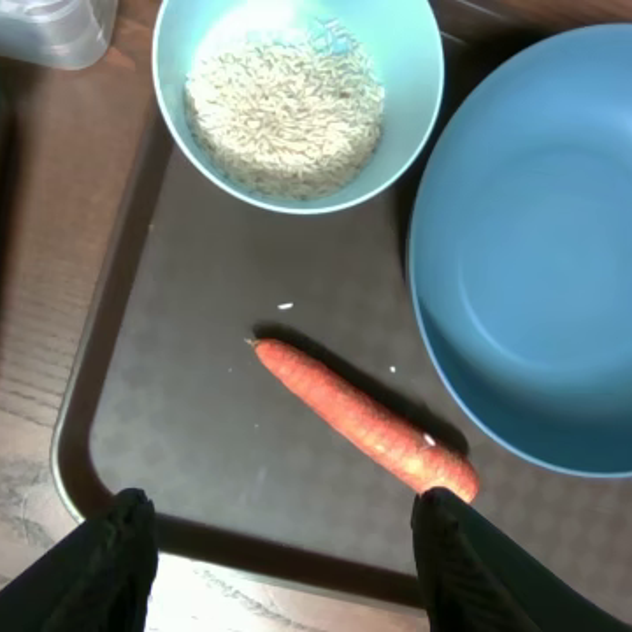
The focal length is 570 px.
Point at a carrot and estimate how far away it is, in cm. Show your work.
Position in the image: (378, 430)
Endpoints: (257, 353), (474, 496)
Apparent size = √((474 - 257)² + (496 - 353)²) = 260 px
Real size ≈ 12.5 cm
Distance = focal length · real size / apparent size = 570 · 12.5 / 260 = 27.4 cm
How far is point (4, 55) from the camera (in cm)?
25.8
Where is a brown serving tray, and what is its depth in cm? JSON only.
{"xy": [183, 427], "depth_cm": 28.1}
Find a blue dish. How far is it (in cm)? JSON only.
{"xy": [617, 236], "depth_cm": 29.9}
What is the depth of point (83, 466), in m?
0.275
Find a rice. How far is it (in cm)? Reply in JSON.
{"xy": [285, 93], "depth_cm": 26.1}
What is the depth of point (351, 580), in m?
0.296
